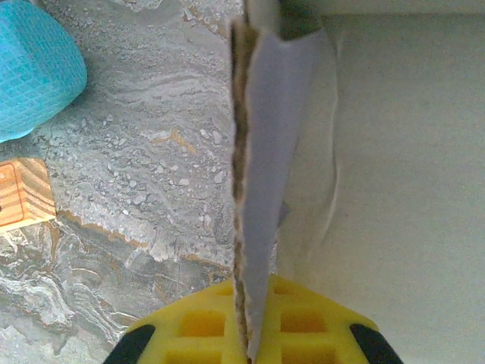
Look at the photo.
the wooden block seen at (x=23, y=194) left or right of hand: left
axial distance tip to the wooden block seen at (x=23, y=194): 4.4 cm
